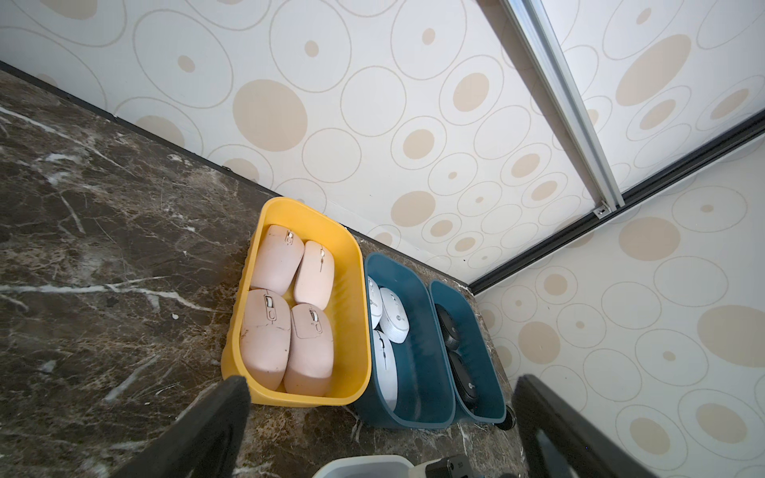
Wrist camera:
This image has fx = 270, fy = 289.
the yellow box at pixel column 347, row 256 distance to camera: 0.44 m
the blue box at pixel column 426, row 365 horizontal side vs hand: right
the blue box at pixel column 426, row 365 distance along gripper axis: 0.25 m
side offset from the jaws to the yellow box at pixel column 347, row 256: left by 0.05 m
